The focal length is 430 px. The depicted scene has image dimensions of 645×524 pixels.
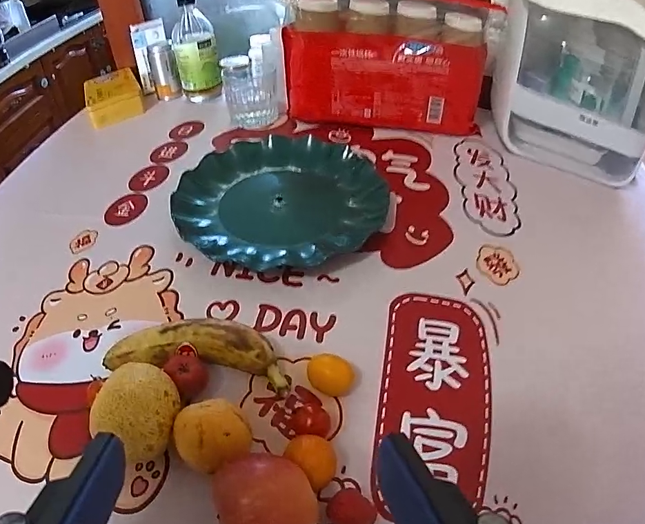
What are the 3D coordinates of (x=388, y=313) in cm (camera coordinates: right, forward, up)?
(6.0, 37.7, -4.5)

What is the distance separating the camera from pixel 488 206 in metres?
0.495

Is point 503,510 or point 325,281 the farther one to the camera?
point 325,281

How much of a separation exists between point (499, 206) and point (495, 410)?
276mm

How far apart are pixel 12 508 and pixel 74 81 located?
184.6 centimetres

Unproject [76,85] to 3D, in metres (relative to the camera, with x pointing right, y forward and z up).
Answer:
(-1.044, 1.545, 0.841)

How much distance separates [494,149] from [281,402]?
0.502m

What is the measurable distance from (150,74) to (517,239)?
27.33 inches

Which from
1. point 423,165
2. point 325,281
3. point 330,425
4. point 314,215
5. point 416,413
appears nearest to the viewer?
point 330,425

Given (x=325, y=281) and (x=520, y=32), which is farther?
(x=520, y=32)

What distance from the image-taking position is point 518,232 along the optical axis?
46.6 centimetres

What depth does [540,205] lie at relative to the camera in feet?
1.665

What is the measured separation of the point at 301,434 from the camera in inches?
10.55

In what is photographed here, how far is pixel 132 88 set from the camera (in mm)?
664

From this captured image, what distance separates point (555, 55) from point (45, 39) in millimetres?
1819

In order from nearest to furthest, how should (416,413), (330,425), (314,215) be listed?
(330,425)
(416,413)
(314,215)

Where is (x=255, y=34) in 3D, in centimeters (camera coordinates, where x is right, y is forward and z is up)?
(-10.2, 68.2, 41.7)

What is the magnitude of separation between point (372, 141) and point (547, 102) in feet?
0.871

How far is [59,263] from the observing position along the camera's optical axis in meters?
0.417

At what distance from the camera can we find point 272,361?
1.049ft

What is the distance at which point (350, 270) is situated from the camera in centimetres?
41.1

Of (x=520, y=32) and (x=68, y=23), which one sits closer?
(x=520, y=32)

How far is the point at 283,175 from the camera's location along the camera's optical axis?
50.8 centimetres
